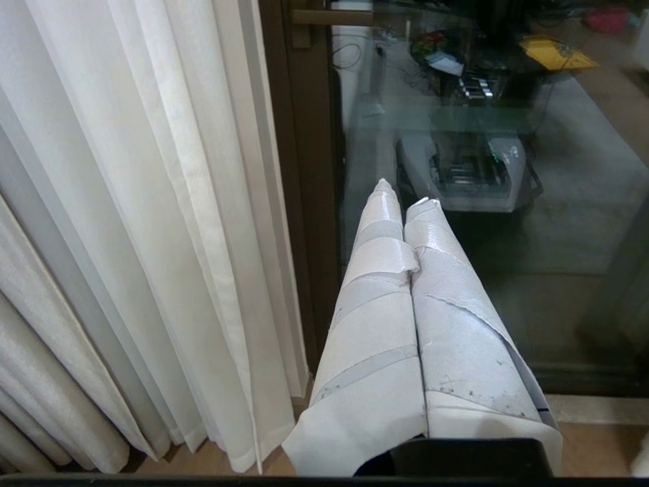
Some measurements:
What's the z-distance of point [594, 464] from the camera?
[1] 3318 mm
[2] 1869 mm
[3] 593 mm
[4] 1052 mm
[4] 1052 mm
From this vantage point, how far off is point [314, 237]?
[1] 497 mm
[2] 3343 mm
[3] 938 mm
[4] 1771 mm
[3] 938 mm
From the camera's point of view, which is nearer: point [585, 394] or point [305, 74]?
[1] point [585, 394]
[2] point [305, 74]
[2] point [305, 74]
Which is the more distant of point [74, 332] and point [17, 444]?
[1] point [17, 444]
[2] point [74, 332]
[1] point [17, 444]
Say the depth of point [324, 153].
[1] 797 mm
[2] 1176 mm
[1] 797 mm
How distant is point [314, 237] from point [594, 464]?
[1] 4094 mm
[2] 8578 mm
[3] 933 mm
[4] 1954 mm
[3] 933 mm
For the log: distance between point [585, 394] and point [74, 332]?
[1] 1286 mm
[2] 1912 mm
[1] 1286 mm
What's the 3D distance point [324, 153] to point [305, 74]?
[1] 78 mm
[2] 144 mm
[2] 144 mm
